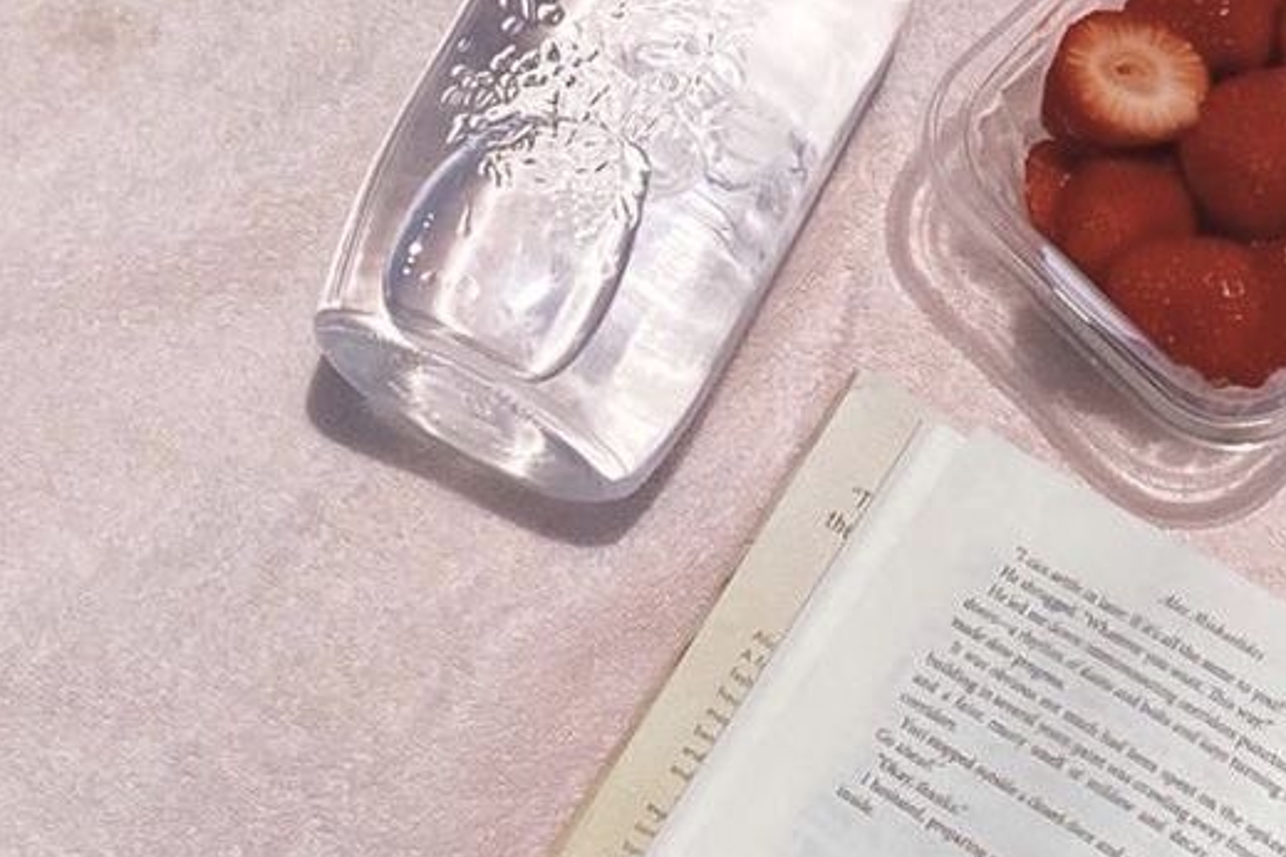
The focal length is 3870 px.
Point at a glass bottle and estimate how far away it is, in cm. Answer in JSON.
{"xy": [660, 58], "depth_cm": 76.6}
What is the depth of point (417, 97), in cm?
78.4
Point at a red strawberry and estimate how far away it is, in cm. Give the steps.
Position in the image: (1123, 82)
Endpoints: (1044, 85), (1207, 80)
Size in pixels = √((1207 - 1044)² + (85 - 80)²) = 163 px
Real size ≈ 3.2 cm
Distance = focal length · real size / size in pixels = 3870 · 3.2 / 163 = 76.0 cm
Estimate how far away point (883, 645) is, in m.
0.763
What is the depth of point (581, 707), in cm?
78.0
